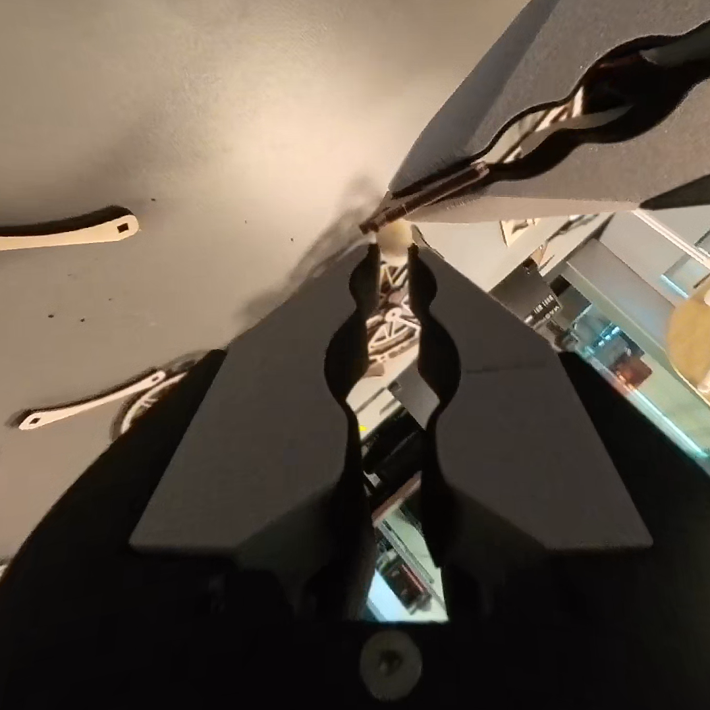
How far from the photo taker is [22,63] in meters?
0.111

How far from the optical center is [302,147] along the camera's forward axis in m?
0.188

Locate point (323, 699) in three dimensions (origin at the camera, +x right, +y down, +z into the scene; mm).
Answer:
(-2, 30, 52)

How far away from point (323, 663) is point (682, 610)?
0.039 meters

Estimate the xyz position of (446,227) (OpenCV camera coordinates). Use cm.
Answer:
(6.4, -8.8, 34.3)

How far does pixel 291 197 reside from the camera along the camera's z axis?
0.681 feet

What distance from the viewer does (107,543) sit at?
0.071 m

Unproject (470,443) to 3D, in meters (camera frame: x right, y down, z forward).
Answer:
(0.018, 0.012, 0.079)

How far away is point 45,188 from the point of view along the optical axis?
0.138 m

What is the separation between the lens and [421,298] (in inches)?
4.68

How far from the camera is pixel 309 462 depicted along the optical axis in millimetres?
78

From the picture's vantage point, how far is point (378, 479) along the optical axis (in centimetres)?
332.4

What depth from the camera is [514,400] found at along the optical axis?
8.5 cm
